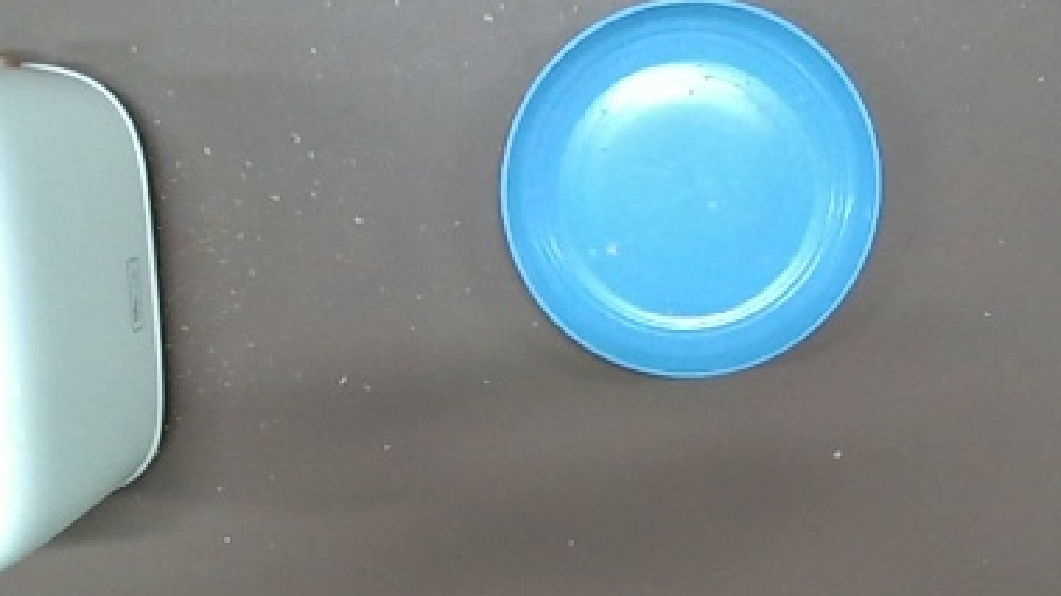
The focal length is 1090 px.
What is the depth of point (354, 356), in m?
0.606
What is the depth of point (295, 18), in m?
0.571
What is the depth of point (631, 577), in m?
0.633
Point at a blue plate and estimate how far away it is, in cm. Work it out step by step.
Location: (690, 180)
Edge pixels: (502, 187), (880, 187)
Apparent span = 880 - 502 = 378 px
Real span ≈ 19.9 cm
Distance = focal length · real span / apparent span = 1090 · 19.9 / 378 = 57.4 cm
